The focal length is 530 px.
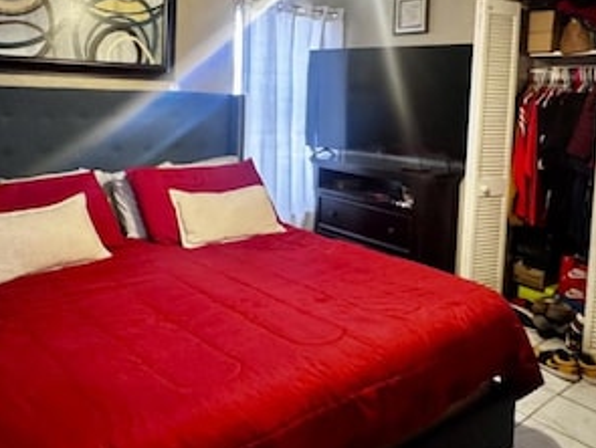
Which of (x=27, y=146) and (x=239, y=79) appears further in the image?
(x=239, y=79)

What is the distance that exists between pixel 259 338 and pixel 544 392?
1.80 metres

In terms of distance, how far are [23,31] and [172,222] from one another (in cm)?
127

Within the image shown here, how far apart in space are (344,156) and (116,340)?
8.65 feet

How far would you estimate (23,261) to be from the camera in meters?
2.02

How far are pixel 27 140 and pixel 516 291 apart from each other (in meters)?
3.11

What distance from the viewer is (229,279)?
2.12 meters

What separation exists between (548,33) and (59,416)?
3.20 metres

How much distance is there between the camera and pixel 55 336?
1582 millimetres

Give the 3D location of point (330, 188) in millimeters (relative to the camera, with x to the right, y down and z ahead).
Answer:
(211, -281, 3861)

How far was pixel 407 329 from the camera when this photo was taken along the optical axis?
5.81 ft

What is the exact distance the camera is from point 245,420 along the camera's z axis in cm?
133

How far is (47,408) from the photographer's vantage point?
1256 millimetres

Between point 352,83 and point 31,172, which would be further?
point 352,83

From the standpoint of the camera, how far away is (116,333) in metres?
1.63

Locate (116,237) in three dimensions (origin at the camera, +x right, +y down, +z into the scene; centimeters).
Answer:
(-86, 5, 246)

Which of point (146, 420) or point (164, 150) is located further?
point (164, 150)

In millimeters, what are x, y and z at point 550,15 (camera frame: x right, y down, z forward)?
(1486, -1259, 3122)

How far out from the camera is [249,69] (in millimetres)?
3459

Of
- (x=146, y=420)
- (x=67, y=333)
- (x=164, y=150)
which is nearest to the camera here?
(x=146, y=420)

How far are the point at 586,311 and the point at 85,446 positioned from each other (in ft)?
8.84

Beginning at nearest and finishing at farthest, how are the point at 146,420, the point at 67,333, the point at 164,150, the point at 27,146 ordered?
1. the point at 146,420
2. the point at 67,333
3. the point at 27,146
4. the point at 164,150

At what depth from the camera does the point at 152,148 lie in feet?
10.1
